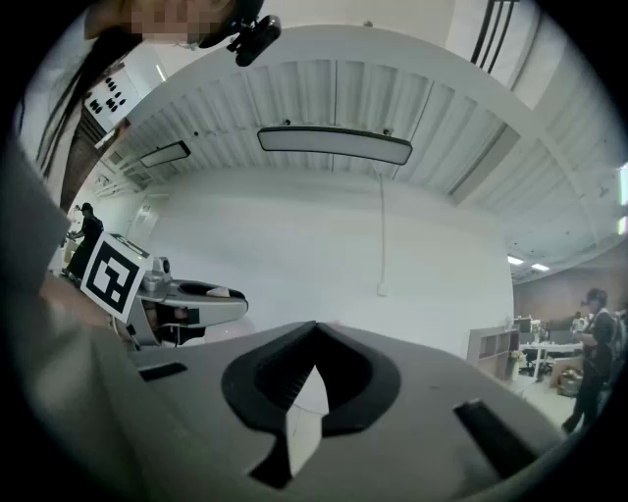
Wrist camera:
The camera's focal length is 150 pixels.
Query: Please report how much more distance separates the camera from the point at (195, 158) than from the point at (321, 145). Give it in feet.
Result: 2
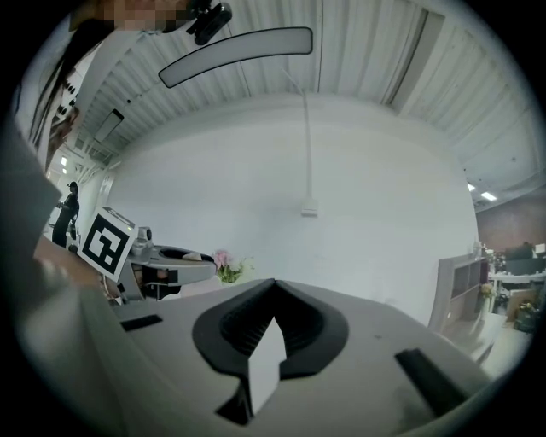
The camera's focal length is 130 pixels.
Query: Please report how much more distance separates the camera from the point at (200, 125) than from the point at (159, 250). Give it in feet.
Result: 3
